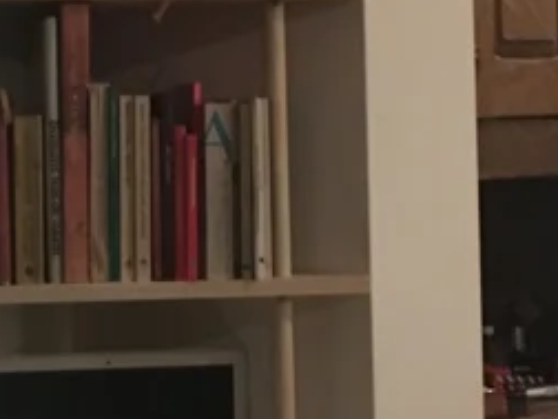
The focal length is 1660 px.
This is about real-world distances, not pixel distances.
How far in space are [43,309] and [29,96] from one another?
0.86 feet

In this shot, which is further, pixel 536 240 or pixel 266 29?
pixel 536 240

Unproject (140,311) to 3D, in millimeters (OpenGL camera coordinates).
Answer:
(-173, -127, -2076)

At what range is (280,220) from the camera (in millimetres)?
1942

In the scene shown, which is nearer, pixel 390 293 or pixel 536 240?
pixel 390 293

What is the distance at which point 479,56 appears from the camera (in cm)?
224

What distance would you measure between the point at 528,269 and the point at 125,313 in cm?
105

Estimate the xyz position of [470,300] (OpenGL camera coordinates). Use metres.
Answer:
(0.23, -0.11, -2.08)

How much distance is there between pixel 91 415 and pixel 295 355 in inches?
10.7

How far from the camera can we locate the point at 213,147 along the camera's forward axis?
192 cm

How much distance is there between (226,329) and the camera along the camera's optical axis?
2.03 m

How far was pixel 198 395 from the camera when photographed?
1.95 metres

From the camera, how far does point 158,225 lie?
6.25 feet

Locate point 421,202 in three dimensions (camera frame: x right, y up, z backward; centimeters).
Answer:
(17, 1, -202)

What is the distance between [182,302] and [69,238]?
24 cm

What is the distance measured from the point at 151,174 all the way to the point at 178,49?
0.21 metres

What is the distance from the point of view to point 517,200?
2.89 metres

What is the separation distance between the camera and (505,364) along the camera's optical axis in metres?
2.80

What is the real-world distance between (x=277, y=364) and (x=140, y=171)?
0.28 m

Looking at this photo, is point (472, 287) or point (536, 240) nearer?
point (472, 287)

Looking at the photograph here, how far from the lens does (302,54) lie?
2016 millimetres
